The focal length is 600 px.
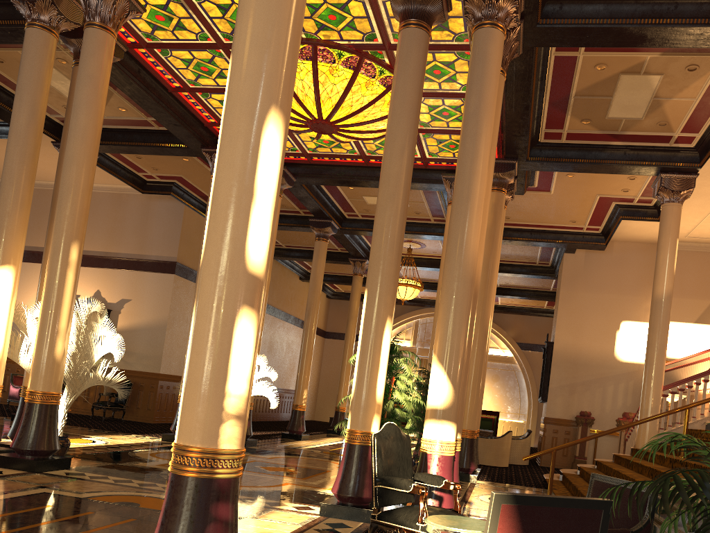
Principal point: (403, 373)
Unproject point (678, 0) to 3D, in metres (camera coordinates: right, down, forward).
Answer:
(3.07, -4.24, 6.84)

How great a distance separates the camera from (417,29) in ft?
21.6

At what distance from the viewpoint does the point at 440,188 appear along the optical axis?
12.9 metres

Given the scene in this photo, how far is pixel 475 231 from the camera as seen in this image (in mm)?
6345

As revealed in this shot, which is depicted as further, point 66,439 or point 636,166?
point 636,166

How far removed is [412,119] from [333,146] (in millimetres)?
5924

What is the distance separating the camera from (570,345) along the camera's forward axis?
1651 centimetres

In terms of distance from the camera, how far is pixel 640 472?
8774 millimetres

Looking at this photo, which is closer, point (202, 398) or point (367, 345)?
point (202, 398)

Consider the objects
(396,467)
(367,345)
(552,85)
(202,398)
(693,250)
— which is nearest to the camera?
(202,398)

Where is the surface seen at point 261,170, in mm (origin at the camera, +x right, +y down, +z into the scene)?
(-740, -1043, 3090)

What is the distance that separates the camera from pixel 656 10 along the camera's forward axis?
6.93m

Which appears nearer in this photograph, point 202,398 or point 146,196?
point 202,398

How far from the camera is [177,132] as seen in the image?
11.5 m

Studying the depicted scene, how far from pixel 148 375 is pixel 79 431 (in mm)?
4307

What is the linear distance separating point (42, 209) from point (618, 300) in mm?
16266

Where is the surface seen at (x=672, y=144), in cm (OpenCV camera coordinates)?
(456, -393, 1032)

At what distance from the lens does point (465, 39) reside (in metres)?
8.07

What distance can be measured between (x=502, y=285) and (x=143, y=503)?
19029 millimetres

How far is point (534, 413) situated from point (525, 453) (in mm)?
11694

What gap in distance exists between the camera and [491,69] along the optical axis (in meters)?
6.41

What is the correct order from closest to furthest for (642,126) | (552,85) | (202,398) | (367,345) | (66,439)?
1. (202,398)
2. (367,345)
3. (66,439)
4. (552,85)
5. (642,126)

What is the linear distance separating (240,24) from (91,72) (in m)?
5.37
